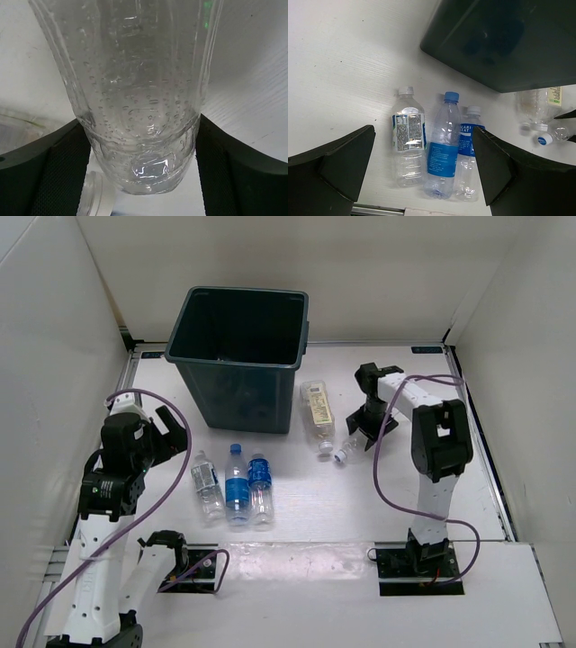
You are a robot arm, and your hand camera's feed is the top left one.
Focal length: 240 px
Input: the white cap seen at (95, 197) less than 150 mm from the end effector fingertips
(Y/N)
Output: Y
